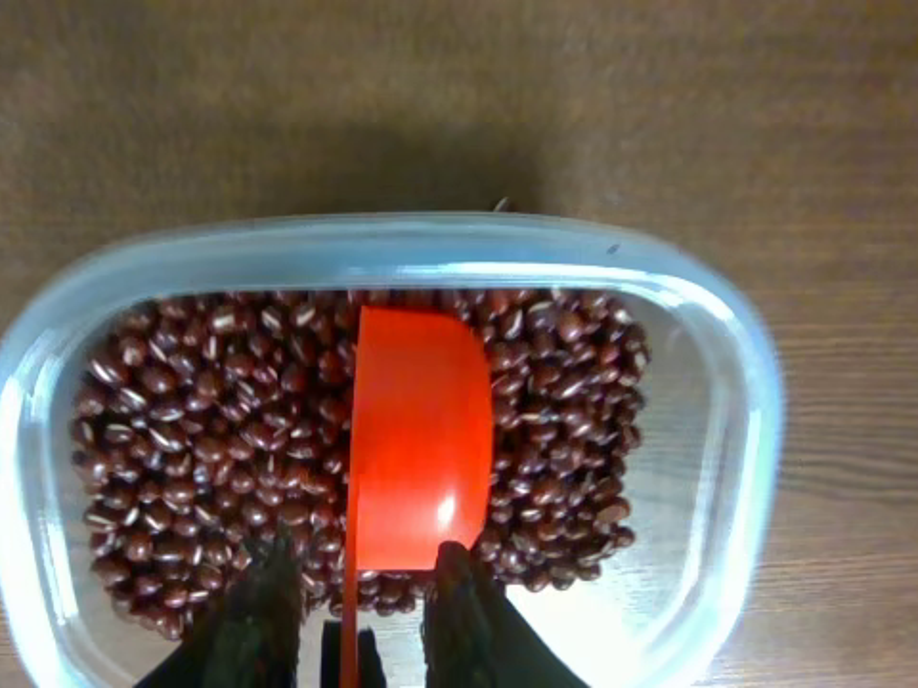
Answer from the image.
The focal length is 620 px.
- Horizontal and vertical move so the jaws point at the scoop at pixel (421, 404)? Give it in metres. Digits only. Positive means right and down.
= [0.009, -0.012]
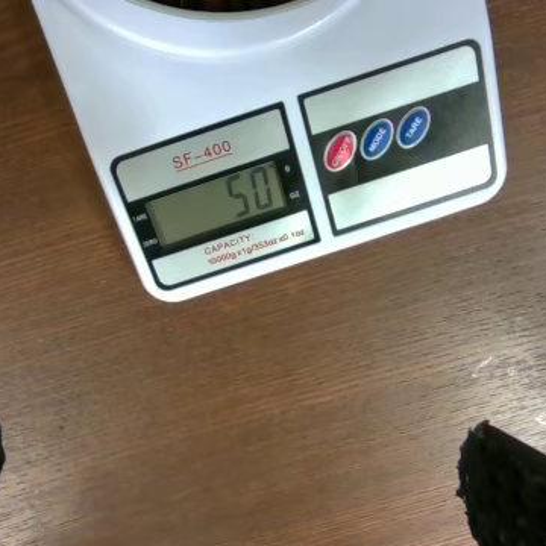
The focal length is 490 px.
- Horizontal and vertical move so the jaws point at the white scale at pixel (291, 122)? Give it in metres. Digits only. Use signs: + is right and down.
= [0.020, -0.042]
